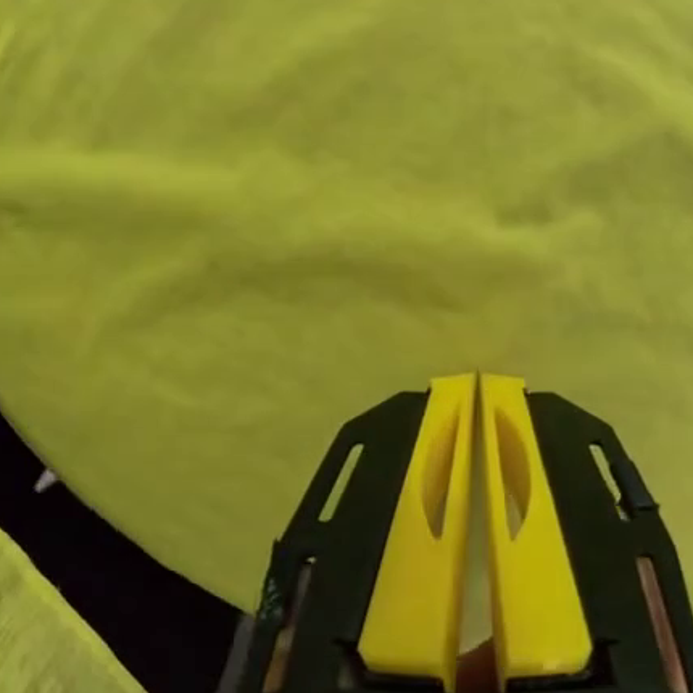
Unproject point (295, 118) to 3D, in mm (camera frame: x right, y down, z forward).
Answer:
(-25, -93, 179)

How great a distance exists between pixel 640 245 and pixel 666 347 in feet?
0.181

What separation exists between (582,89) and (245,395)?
0.205 meters

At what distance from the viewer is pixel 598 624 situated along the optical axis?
2.02 inches

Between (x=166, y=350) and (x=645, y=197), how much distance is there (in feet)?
0.765

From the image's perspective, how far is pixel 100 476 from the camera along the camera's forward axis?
262mm

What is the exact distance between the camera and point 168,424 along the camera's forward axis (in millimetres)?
240

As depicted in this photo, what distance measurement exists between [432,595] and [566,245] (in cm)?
16.0

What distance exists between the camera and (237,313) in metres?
0.212

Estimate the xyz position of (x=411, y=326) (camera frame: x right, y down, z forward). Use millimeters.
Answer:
(29, -9, 201)

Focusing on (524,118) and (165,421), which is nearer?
(524,118)

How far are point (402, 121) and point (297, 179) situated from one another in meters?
0.048

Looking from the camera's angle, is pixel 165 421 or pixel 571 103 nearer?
pixel 571 103

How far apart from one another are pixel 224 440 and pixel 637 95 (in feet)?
0.834

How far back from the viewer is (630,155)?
15.5cm

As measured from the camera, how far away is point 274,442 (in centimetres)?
23.4

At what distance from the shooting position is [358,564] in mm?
72

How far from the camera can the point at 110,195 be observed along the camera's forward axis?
199mm

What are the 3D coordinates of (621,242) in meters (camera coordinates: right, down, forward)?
(0.115, -0.049, 0.169)

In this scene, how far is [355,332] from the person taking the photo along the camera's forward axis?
0.678ft
